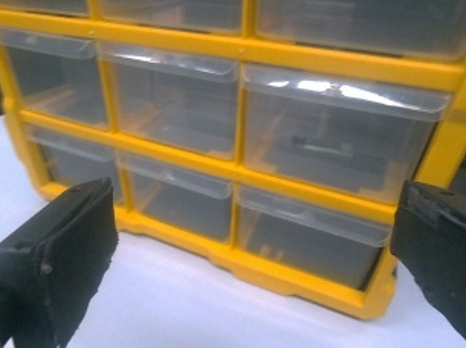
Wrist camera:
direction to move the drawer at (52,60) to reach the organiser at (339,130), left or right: right
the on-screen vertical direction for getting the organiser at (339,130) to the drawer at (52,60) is up
